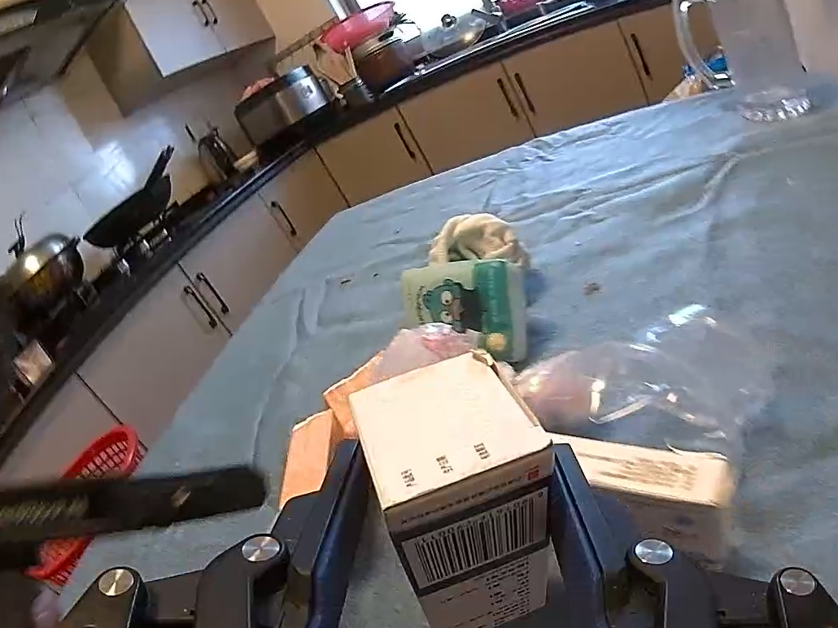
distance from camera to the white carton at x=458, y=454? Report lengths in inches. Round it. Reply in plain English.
The white carton at x=458, y=454 has a depth from the camera of 4 inches.
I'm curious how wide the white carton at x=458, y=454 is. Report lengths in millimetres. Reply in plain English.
The white carton at x=458, y=454 measures 35 millimetres across.
